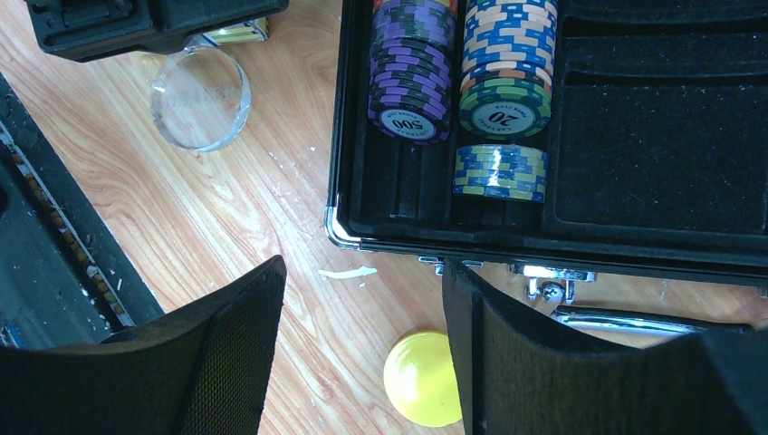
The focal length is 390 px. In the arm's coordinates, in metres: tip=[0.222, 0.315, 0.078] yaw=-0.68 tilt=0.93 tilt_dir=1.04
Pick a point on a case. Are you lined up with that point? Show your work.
Case: at (651, 210)
Going straight down, the gripper lands at: (392, 256)
Offset right in the image ≈ 0.124 m
Offset up in the image ≈ 0.025 m
Image right, in the arm's axes = (cos(yaw), sin(yaw)) = (cos(-0.68), sin(-0.68)) = (0.778, -0.629)
Image up, in the arm's axes = (-sin(yaw), cos(yaw)) = (0.629, 0.778)
Move = offset right · image right + offset up · image up = 0.124 · (0.778, -0.629) + 0.025 · (0.629, 0.778) = (0.112, -0.059) m
Target = tip + move = (0.222, 0.315) + (0.112, -0.059) = (0.334, 0.256) m
Distance to move = √(0.112² + (-0.059)²) = 0.127 m
Lined up (within 0.02 m)? 0.127 ≥ 0.02, so no
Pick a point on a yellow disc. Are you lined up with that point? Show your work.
Yellow disc: at (419, 375)
Going straight down, the gripper lands at: (392, 256)
Offset right in the image ≈ 0.015 m
Offset up in the image ≈ -0.062 m
Image right, in the arm's axes = (cos(yaw), sin(yaw)) = (cos(-0.68), sin(-0.68)) = (0.778, -0.629)
Image up, in the arm's axes = (-sin(yaw), cos(yaw)) = (0.629, 0.778)
Move = offset right · image right + offset up · image up = 0.015 · (0.778, -0.629) + (-0.062) · (0.629, 0.778) = (-0.027, -0.058) m
Target = tip + move = (0.222, 0.315) + (-0.027, -0.058) = (0.195, 0.257) m
Distance to move = √((-0.027)² + (-0.058)²) = 0.064 m
Lined up (within 0.02 m)? 0.064 ≥ 0.02, so no
